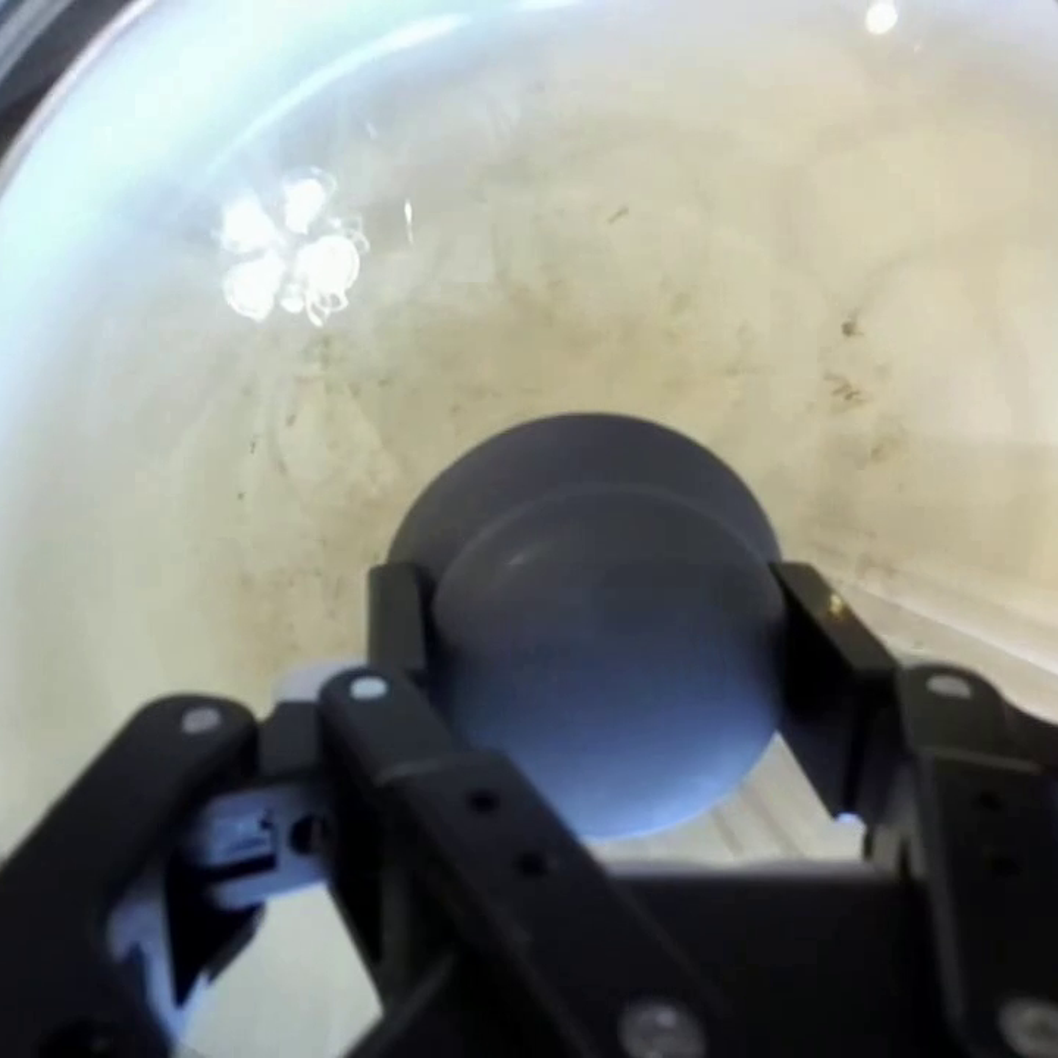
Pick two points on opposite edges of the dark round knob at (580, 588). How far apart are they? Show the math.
True span ≈ 6.3 cm
Edge pixels: (444, 472), (766, 747)
Span in pixels = √((766 − 444)² + (747 − 472)²) = 423 px
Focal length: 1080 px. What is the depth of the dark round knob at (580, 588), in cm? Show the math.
Depth = focal length × true span ÷ span in pixels = 1080 × 6.3 ÷ 423 = 16.1 cm
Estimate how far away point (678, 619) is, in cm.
14.8
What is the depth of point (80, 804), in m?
0.10
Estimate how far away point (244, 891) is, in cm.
11.7
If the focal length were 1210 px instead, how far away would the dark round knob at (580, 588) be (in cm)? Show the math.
Depth = focal length × true span ÷ span in pixels = 1210 × 6.3 ÷ 423 = 18.0 cm
